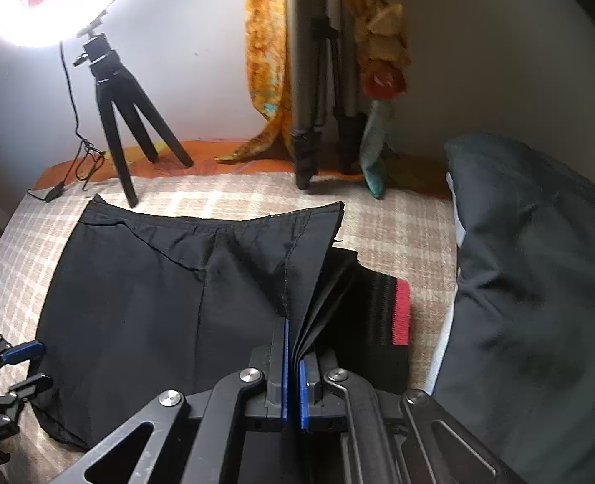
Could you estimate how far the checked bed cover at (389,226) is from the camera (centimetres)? Close to 19 cm.
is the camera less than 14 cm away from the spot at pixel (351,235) No
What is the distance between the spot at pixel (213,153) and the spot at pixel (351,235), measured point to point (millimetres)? I'd say 182 mm.
